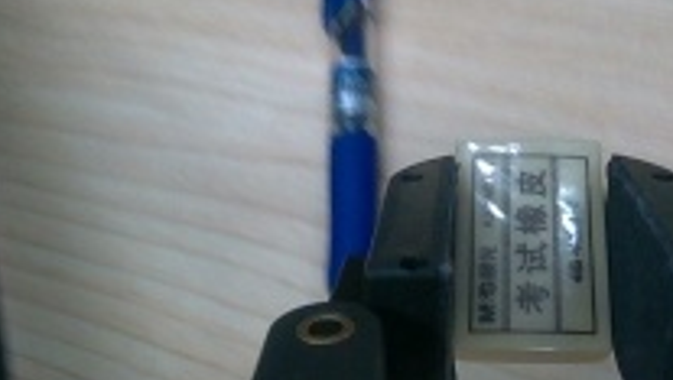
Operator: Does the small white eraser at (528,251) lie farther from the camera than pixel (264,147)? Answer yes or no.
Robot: no
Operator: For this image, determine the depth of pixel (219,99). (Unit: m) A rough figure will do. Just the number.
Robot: 0.19
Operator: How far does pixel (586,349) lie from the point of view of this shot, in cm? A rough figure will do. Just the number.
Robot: 9
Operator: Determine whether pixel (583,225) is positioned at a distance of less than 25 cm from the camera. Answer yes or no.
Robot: yes
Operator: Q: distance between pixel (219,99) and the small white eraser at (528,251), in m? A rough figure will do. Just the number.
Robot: 0.11
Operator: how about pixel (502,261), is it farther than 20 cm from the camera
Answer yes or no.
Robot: no
